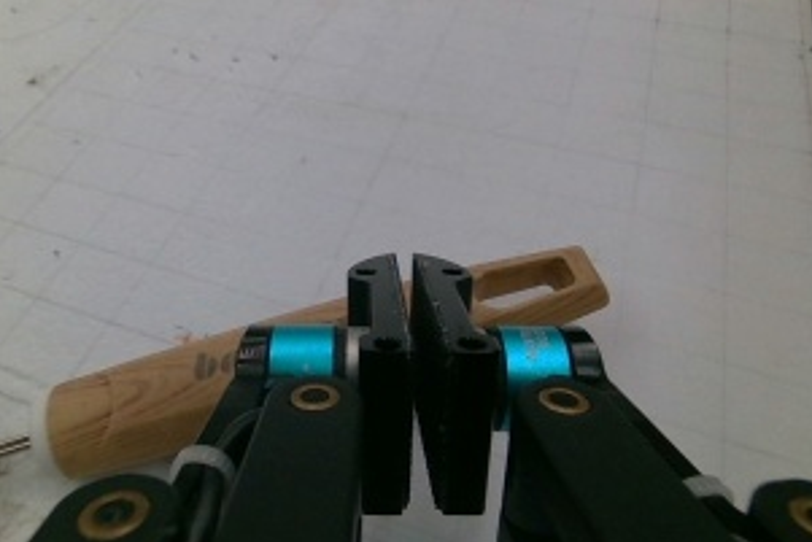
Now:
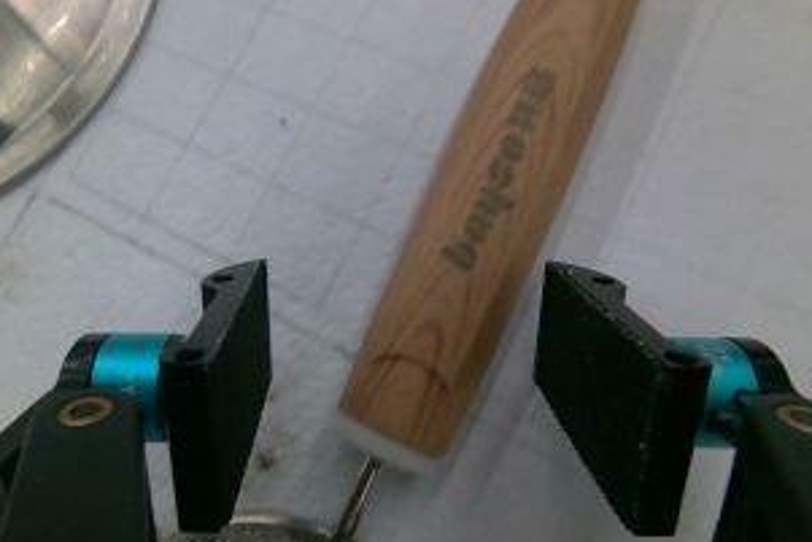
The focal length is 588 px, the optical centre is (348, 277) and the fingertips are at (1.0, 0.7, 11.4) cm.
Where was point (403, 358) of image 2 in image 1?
[107, 386]
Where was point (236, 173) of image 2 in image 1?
[9, 292]
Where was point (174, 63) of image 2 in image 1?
out of view
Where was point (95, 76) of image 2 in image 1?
out of view
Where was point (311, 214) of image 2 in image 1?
[68, 318]
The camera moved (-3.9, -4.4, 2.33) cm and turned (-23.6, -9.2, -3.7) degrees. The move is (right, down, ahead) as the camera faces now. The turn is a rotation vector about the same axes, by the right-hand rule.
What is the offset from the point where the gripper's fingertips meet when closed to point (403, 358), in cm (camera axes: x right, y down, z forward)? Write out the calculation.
Same point in image 1: (107, 386)
Lens distortion: small
Corrected for the turn = (107, 386) rotated by (23.6, 9.2, 3.7) degrees = (211, 128)
Shift in y = 128 - 358 = -230 px
Pixels from centre = 128 - 277 = -149 px
Depth = (focal length · move down - pixels from centre · move ahead) / shift = (588 · (-4.4) - (-149) · 2.33) / (-230) = (-2587.2 - (-347.17)) / (-230) = -2240.03 / (-230) = 9.7 cm
Right of the camera = (x - centre x) · depth / focal length = (403 - 348) · 9.7 / 588 = 0.9 cm
Down from the camera = (y - centre y) · depth / focal length = (358 - 277) · 9.7 / 588 = 1.3 cm
From the fingertips = (right, down, depth) - fingertips = (0.9, 1.3, 9.7) - (1.0, 0.7, 11.4) = (-0.1, 0.6, -1.7) cm
Between the fingers? yes
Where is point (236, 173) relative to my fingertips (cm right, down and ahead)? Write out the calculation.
Same point in image 1: (9, 292)
Lens distortion: small
Corrected for the turn = (9, 292) rotated by (23.6, 9.2, 3.7) degrees = (112, 26)
Shift in y = 26 - 173 = -147 px
Pixels from centre = 26 - 277 = -251 px
Depth = (focal length · move down - pixels from centre · move ahead) / shift = (588 · (-4.4) - (-251) · 2.33) / (-147) = (-2587.2 - (-584.83)) / (-147) = -2002.37 / (-147) = 13.6 cm
Right of the camera = (x - centre x) · depth / focal length = (236 - 348) · 13.6 / 588 = -2.6 cm
Down from the camera = (y - centre y) · depth / focal length = (173 - 277) · 13.6 / 588 = -2.4 cm
From the fingertips = (right, down, depth) - fingertips = (-2.6, -2.4, 13.6) - (1.0, 0.7, 11.4) = (-3.6, -3.1, 2.2) cm
Between the fingers? no
